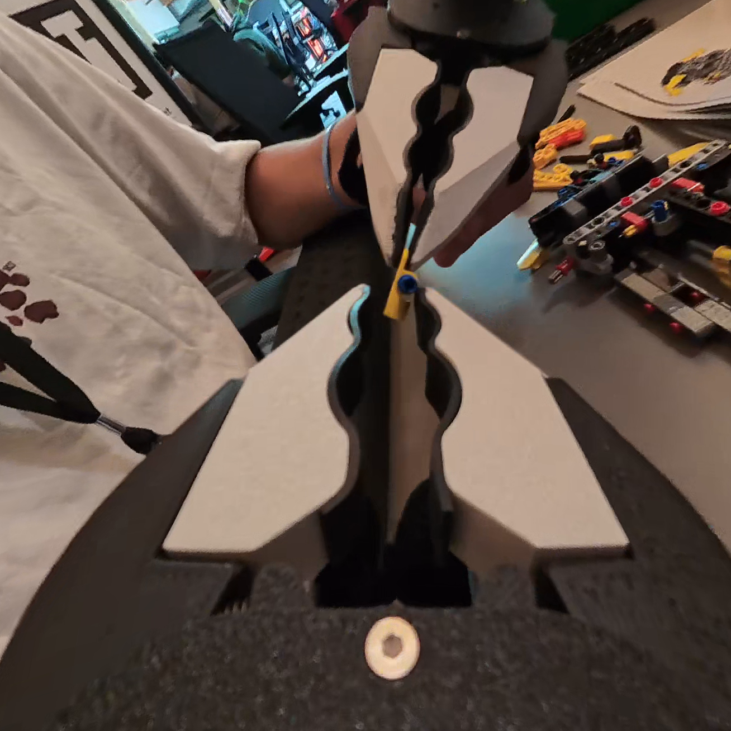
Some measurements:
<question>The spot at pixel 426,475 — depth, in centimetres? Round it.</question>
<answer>Around 21 cm.</answer>
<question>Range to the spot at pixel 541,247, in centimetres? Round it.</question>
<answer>Somewhere near 25 cm.</answer>
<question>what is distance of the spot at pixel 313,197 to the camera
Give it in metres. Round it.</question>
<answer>The spot at pixel 313,197 sits about 0.39 m away.</answer>
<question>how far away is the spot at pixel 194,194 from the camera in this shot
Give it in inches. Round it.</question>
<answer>The depth is 16 in.</answer>
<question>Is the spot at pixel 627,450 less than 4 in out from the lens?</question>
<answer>yes</answer>
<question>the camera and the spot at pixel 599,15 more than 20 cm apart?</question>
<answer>yes</answer>
